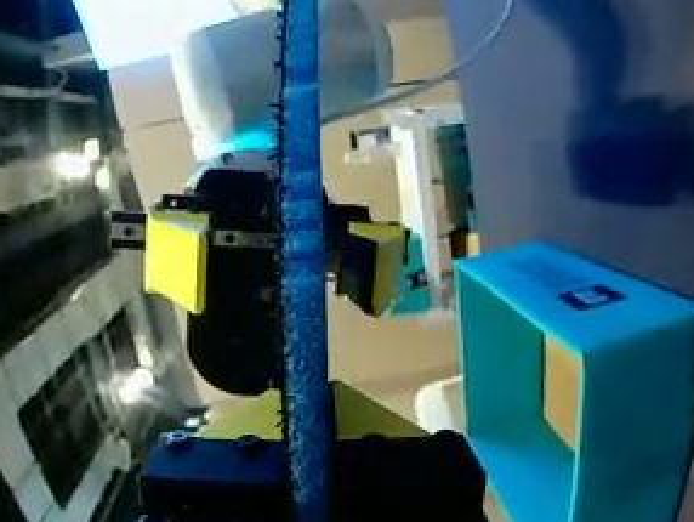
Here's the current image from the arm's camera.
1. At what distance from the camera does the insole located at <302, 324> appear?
8 cm
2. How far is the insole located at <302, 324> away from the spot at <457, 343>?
291 cm
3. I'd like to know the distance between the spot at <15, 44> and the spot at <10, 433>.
394 cm
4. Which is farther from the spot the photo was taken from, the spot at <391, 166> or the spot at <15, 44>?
The spot at <15, 44>
